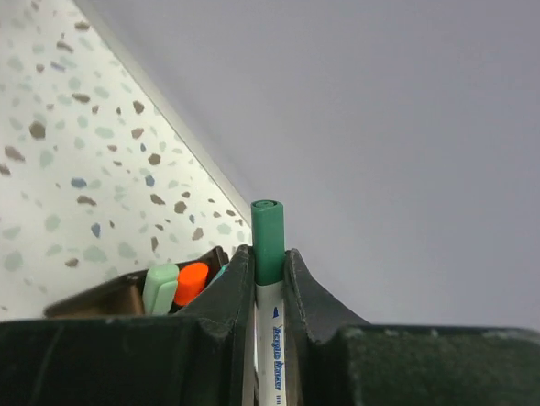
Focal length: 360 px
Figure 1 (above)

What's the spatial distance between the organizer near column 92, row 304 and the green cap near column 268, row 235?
About 22.6 centimetres

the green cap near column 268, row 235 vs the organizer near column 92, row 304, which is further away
The organizer

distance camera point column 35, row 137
About 39.3 centimetres

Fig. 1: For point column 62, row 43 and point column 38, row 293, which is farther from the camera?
Point column 62, row 43

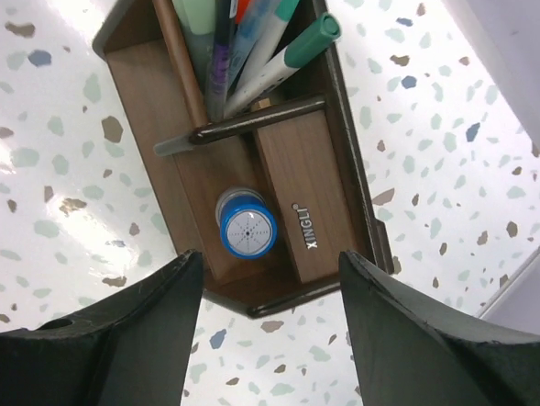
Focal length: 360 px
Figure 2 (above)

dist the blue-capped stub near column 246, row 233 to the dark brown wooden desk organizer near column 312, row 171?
About 5.4 centimetres

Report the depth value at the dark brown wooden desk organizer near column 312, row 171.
About 20.1 centimetres

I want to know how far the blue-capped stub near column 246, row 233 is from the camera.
About 17.5 centimetres

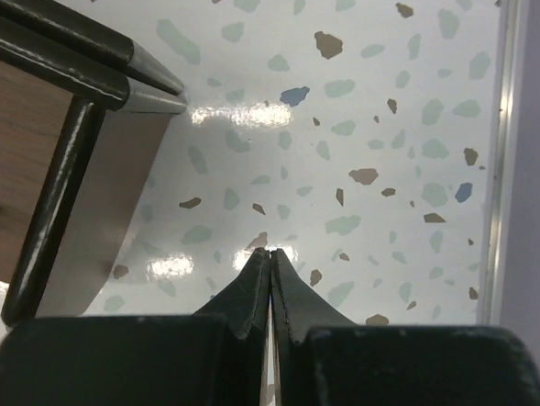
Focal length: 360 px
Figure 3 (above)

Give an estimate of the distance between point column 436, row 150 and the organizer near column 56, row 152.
About 24.0 centimetres

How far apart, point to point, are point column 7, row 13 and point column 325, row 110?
About 18.5 centimetres

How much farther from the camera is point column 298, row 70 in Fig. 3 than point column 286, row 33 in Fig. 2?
3.1 centimetres

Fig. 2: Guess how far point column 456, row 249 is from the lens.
About 38.5 centimetres

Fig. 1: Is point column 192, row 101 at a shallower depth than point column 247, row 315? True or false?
False

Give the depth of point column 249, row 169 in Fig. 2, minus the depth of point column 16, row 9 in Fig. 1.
-20.2 centimetres

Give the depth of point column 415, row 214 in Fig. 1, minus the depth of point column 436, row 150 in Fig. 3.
15.4 centimetres

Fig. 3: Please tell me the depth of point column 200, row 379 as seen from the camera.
About 3.2 centimetres

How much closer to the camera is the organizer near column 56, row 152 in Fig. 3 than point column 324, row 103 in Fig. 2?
9.3 centimetres

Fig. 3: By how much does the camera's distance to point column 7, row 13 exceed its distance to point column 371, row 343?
About 5.1 centimetres

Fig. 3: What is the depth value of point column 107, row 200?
About 14.5 centimetres

